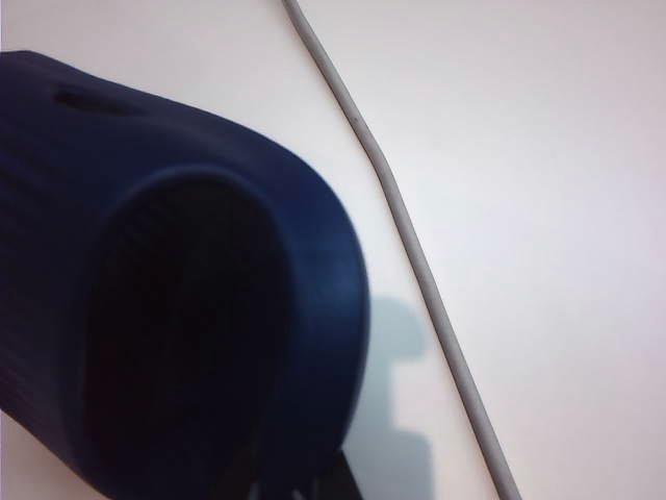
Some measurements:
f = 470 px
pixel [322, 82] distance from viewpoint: 0.270 meters
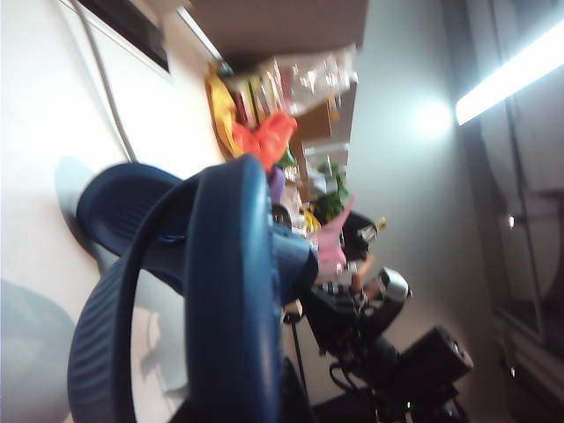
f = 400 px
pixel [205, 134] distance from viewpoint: 0.763 meters
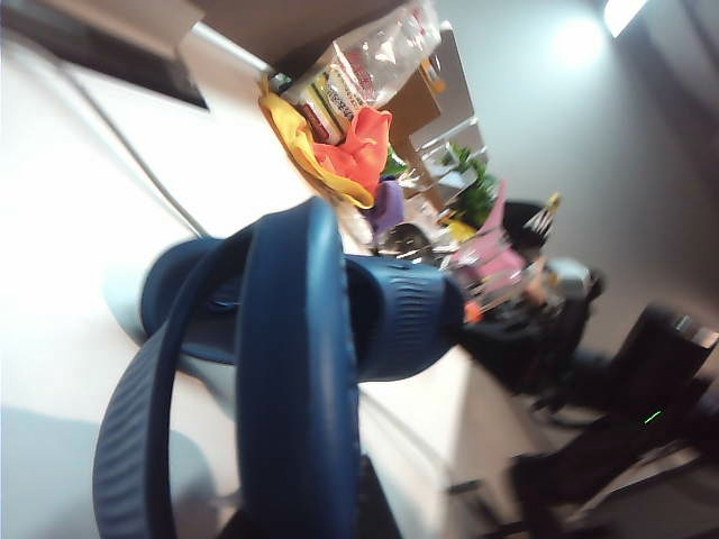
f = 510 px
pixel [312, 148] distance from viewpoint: 0.846 meters
